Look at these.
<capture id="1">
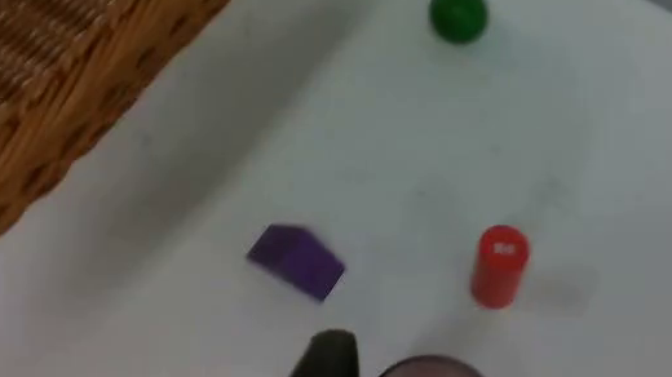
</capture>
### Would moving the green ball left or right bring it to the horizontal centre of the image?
left

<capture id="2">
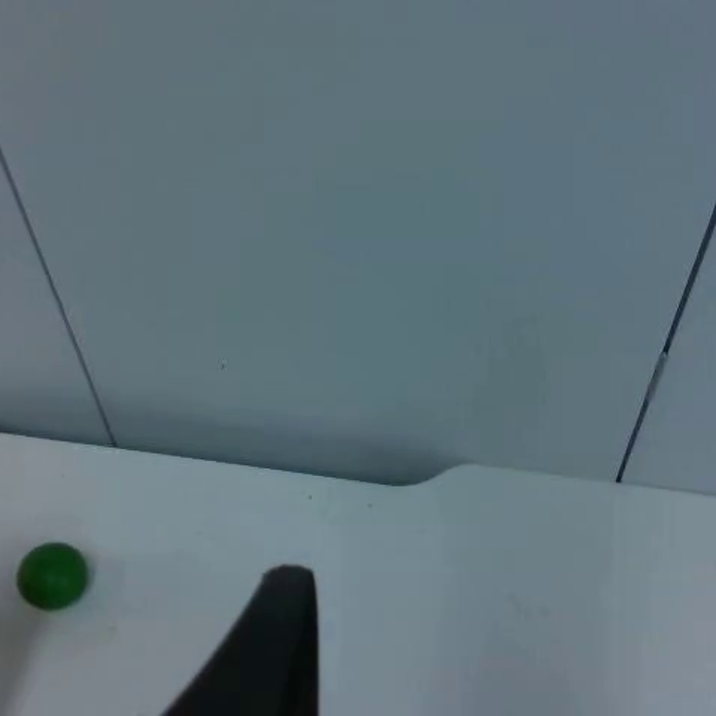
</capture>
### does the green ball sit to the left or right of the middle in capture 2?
left

